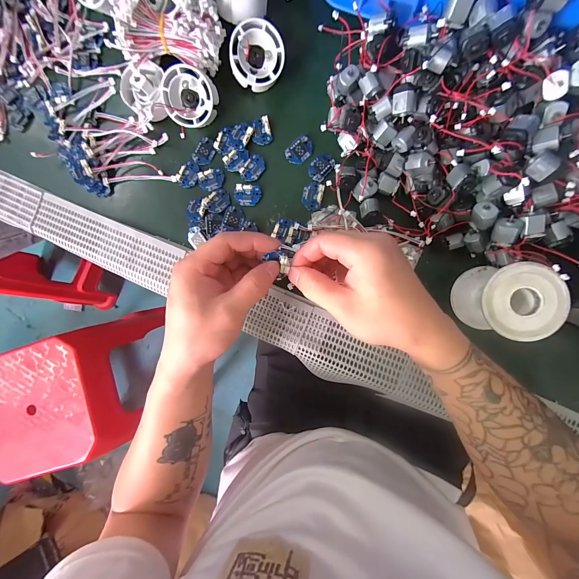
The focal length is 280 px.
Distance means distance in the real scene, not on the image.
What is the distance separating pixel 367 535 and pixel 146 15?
53.7 centimetres

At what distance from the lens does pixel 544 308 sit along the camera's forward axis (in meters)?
0.23

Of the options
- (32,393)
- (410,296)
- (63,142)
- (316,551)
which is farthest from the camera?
(32,393)

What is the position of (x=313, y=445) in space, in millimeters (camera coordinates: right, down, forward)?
(30, 196, 354)

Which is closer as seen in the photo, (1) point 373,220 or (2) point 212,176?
(1) point 373,220

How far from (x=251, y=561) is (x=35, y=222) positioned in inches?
17.07

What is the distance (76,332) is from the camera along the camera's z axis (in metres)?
0.65

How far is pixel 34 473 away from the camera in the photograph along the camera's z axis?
62.1 cm

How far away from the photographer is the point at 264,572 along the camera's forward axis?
7.74 inches

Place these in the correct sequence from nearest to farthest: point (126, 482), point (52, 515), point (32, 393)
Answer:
point (126, 482)
point (32, 393)
point (52, 515)

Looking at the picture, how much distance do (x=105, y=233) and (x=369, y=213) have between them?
12.25 inches

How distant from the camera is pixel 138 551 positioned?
0.770 ft

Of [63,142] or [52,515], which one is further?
[52,515]

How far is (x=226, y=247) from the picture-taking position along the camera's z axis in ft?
0.74

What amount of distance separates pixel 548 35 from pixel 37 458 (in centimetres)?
104.3

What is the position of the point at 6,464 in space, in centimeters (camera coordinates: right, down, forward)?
(-63.7, 39.5, 63.4)

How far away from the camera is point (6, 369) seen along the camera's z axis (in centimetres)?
64.7

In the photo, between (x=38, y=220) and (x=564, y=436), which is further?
(x=38, y=220)

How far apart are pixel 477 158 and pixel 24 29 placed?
1.772 feet

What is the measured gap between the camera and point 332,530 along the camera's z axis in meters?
0.25

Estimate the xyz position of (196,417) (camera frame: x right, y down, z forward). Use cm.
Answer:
(-9.2, 12.7, 27.8)

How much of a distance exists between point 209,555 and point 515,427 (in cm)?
26.3

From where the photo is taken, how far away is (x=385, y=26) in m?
0.26
